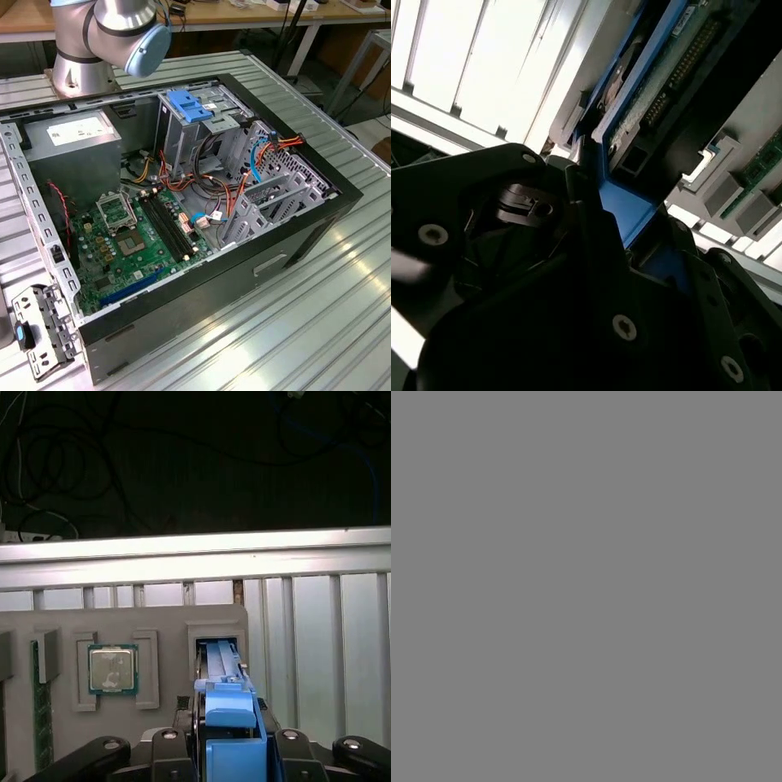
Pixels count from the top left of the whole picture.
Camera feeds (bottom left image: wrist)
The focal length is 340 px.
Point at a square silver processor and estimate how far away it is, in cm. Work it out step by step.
Location: (112, 670)
Opposite edges: (87, 669), (138, 669)
Apparent size = 138 - 87 = 51 px
True size ≈ 3.7 cm
Depth = focal length * true size / apparent size = 340 * 3.7 / 51 = 24.7 cm
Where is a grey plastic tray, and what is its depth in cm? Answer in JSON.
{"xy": [162, 628], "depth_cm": 26.2}
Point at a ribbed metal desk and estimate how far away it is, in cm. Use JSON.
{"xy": [359, 628], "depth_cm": 27.8}
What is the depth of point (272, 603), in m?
0.28
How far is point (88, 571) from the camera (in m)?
0.27
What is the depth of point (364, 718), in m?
0.28
